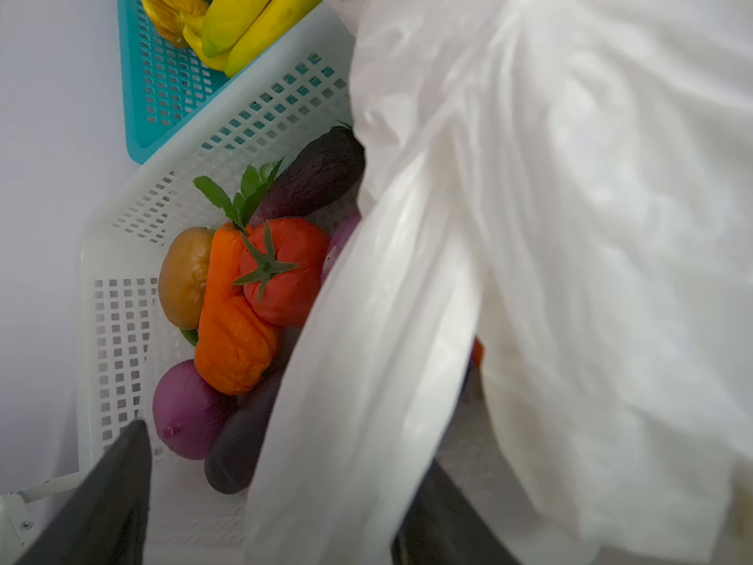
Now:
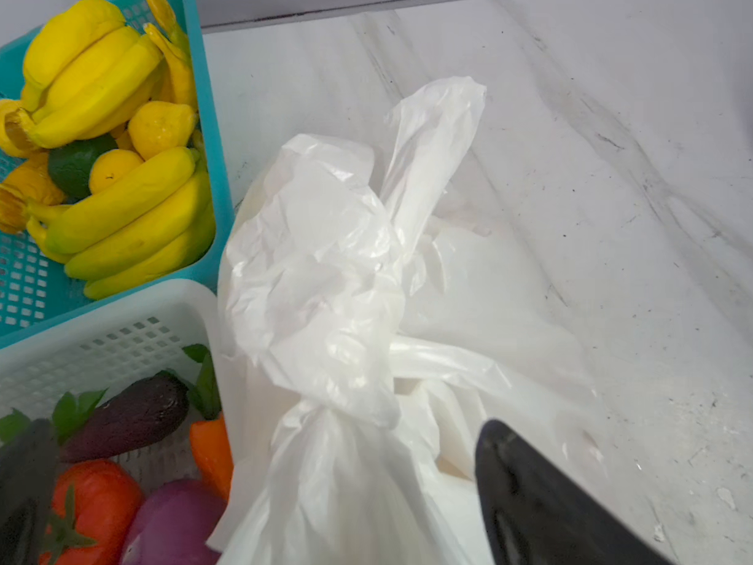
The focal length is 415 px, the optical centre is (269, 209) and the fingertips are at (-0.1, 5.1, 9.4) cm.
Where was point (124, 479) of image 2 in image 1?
[314, 226]
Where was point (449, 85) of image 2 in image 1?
out of view
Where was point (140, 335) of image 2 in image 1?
[304, 83]
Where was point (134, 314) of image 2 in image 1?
[294, 53]
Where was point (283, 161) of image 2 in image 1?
out of view
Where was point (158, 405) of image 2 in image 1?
[333, 154]
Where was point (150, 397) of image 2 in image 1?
[324, 149]
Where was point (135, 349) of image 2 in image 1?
[302, 103]
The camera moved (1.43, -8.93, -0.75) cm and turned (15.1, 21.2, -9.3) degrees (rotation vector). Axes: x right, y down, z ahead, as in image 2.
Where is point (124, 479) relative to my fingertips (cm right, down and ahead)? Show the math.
Match in image 1: (314, 226)
Lens distortion: small, but non-square pixels can throw off triangulation
Depth by eye ≈ 28.3 cm
Right of the camera ≈ -9.9 cm
Down from the camera ≈ 17.3 cm
From the fingertips = (right, down, depth) - fingertips = (-9.9, 17.3, 28.3) - (-0.1, 5.1, 9.4) = (-9.8, 12.2, 18.9) cm
Would the fingertips close on that exact spot? no
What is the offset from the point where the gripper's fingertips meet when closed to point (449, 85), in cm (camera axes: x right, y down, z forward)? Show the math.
Match in image 1: out of view, so can't triangulate
Depth by eye ≈ 20.4 cm
Right of the camera ≈ 8.9 cm
Down from the camera ≈ -5.7 cm
From the fingertips = (right, down, depth) - fingertips = (8.9, -5.7, 20.4) - (-0.1, 5.1, 9.4) = (9.0, -10.8, 11.0) cm
Would the fingertips close on that exact spot? no
